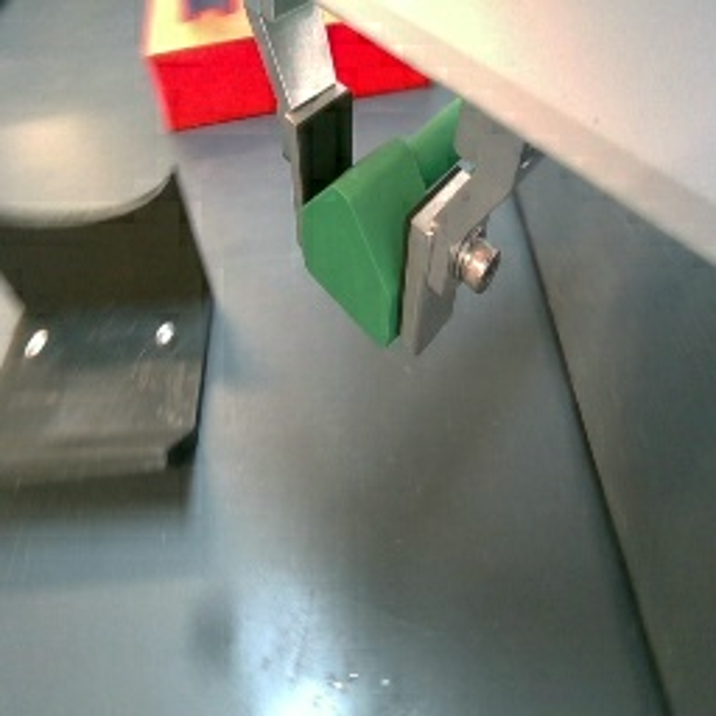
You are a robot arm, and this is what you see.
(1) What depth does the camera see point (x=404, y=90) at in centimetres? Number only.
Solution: 38.0
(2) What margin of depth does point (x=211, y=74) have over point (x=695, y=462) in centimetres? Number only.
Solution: 15.8
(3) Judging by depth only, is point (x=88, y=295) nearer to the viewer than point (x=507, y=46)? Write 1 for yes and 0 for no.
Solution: 0
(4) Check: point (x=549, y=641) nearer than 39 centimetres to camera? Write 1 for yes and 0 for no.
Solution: 1
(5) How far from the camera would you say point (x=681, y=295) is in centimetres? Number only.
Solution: 20.5
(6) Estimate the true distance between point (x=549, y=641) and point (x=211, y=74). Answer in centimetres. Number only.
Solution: 36.0
